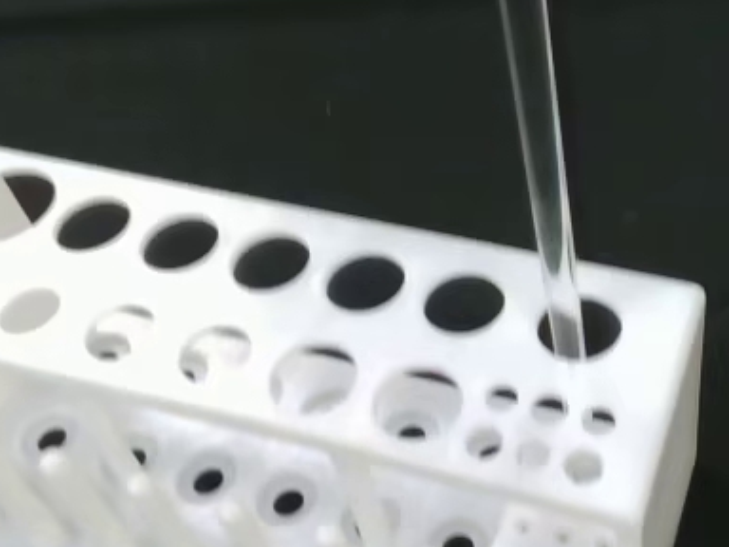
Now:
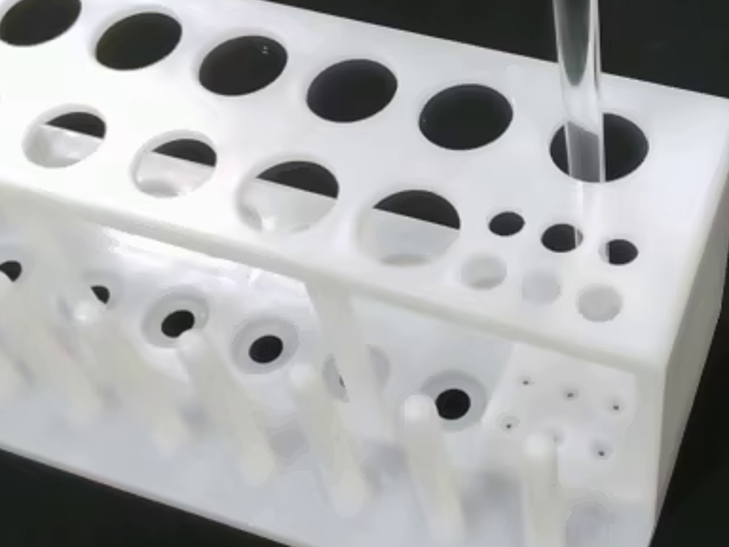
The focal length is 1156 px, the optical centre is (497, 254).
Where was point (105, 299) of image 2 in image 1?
[143, 460]
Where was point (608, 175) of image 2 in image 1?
[588, 352]
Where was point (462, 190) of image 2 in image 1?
[463, 369]
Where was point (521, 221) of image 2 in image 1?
[514, 395]
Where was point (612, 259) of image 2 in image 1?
[593, 427]
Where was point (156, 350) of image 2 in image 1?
[190, 508]
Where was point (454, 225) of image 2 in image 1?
[454, 382]
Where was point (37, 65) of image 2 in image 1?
[92, 268]
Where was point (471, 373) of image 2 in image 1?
[475, 520]
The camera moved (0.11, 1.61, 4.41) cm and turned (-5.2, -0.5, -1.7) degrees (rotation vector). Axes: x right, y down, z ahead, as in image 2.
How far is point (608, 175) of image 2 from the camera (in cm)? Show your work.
Same point in image 1: (588, 352)
Lens distortion: small
Corrected for the turn = (588, 352) rotated by (5.2, 0.5, 1.7) degrees = (596, 250)
Disparity in y = 250 - 175 = 75 px
Pixels from centre = 250 - 254 = -4 px
Depth = (focal length × move down - pixels from centre × move ahead) / disparity = (1156 × 1.61 - (-4) × 4.41) / 75 = (1861.16 - (-17.64)) / 75 = 1878.8 / 75 = 25.1 cm
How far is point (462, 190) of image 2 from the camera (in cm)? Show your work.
Same point in image 1: (463, 369)
Lens distortion: small
Corrected for the turn = (463, 369) rotated by (5.2, 0.5, 1.7) degrees = (471, 263)
Disparity in y = 263 - 190 = 73 px
Pixels from centre = 263 - 254 = 9 px
Depth = (focal length × move down - pixels from centre × move ahead) / disparity = (1156 × 1.61 - 9 × 4.41) / 73 = (1861.16 - 39.69) / 73 = 1821.47 / 73 = 25.0 cm
